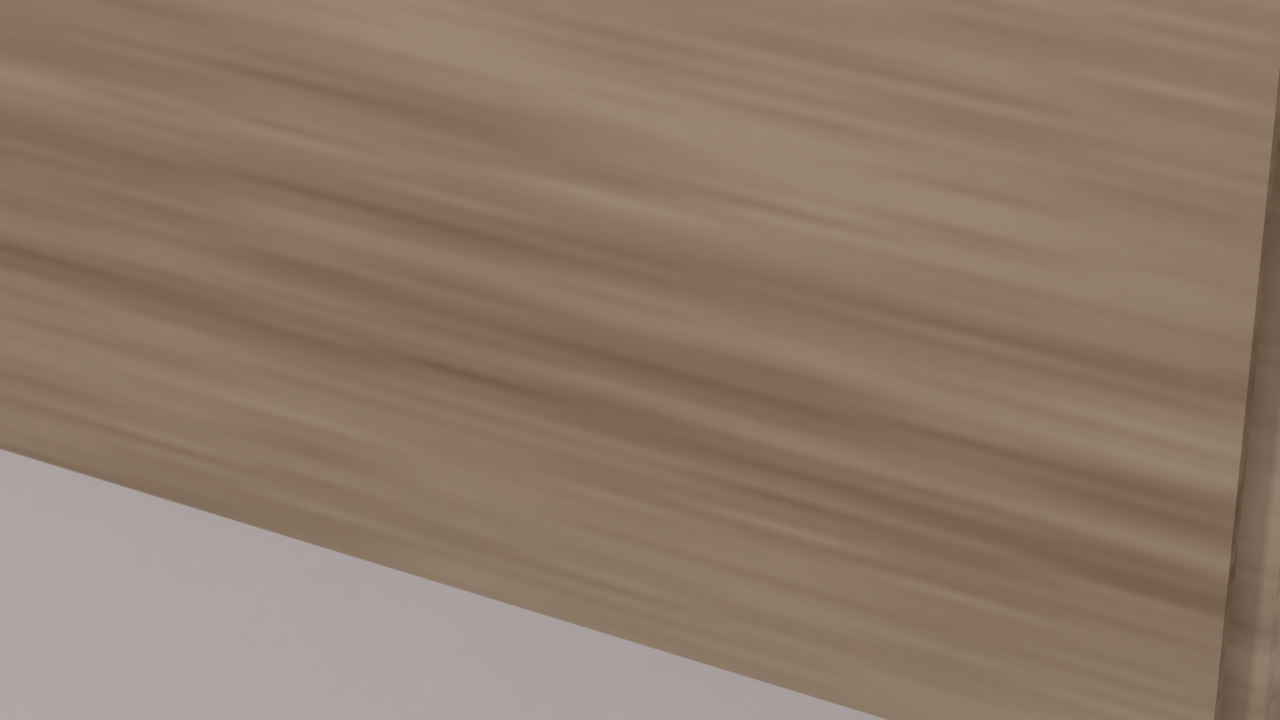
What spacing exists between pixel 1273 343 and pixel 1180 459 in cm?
2.6

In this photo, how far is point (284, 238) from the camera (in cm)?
62.5

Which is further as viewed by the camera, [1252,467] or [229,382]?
[229,382]

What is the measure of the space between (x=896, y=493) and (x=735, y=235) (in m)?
0.05

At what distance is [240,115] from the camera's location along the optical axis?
617mm

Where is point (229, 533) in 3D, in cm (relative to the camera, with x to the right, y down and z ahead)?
(-7.8, 3.3, 66.1)

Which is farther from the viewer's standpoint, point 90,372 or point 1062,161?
point 90,372

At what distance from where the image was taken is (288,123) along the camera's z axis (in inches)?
24.11

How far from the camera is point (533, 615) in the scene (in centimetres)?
63.7

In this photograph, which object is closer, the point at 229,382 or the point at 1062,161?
the point at 1062,161

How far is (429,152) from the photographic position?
0.60 m

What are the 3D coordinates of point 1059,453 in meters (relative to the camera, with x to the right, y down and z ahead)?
(0.068, 0.015, 0.566)

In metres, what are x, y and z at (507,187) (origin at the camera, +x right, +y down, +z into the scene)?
(-0.023, -0.030, 0.595)

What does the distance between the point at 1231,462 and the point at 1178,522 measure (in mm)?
16

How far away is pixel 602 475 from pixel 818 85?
0.09m

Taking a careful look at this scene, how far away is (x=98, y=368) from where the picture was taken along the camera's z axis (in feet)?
2.18

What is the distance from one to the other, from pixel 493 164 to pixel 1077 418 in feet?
0.36

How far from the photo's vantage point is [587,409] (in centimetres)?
60.9

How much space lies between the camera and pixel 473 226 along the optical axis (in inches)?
23.74

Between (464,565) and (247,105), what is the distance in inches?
3.72

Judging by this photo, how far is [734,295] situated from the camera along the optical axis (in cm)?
58.3
